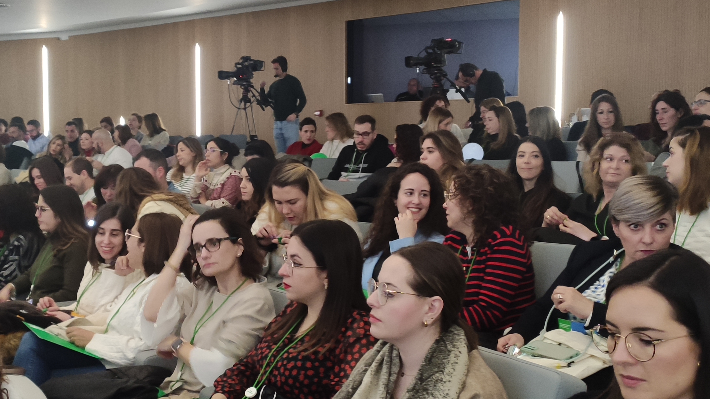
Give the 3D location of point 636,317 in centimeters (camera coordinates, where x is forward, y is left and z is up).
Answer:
(149, -52, -22)

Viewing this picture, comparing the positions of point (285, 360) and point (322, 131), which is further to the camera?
point (322, 131)

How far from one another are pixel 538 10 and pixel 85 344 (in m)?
7.52

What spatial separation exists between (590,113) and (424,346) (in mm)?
4914

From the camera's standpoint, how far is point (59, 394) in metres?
2.68

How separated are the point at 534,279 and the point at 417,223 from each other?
610 mm

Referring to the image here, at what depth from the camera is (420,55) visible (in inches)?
415

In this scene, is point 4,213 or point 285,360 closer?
point 285,360

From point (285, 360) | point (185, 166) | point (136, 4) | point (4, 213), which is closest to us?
point (285, 360)

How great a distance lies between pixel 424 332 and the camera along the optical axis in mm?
2023

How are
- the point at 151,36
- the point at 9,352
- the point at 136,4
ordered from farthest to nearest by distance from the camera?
the point at 151,36 > the point at 136,4 > the point at 9,352

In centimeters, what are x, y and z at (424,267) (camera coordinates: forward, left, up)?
(204, -18, -18)

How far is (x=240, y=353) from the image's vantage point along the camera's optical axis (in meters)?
2.81

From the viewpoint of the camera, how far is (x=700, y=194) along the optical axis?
3227 millimetres

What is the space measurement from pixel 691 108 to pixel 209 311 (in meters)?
6.19

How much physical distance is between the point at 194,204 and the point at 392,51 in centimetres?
556

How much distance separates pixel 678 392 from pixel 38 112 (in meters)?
16.3

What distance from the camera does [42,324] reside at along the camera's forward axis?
134 inches

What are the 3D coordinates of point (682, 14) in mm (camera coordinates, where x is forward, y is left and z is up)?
(8350, -3322, 1878)

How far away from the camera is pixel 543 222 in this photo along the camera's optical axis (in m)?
4.12

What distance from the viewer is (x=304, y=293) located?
254cm

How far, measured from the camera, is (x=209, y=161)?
6.74 m

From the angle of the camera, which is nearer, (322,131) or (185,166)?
(185,166)
